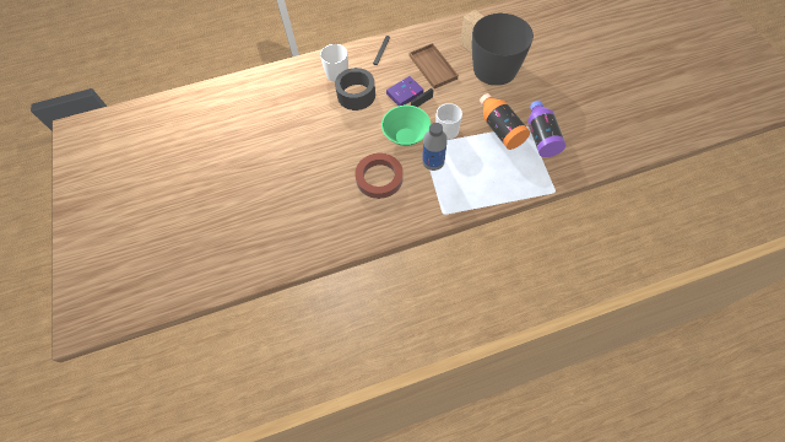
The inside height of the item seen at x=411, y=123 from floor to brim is 0.048 meters.
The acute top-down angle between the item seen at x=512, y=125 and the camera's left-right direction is 63 deg.
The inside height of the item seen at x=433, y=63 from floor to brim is 0.011 meters.
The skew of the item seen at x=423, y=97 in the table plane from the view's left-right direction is 39 deg.
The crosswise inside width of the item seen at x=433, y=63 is 0.069 meters.
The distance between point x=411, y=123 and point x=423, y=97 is 0.087 meters.
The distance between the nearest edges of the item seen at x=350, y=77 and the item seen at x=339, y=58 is 0.011 meters.
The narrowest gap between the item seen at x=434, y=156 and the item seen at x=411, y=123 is 0.010 meters.
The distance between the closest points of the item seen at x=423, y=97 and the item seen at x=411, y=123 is 0.039 meters.
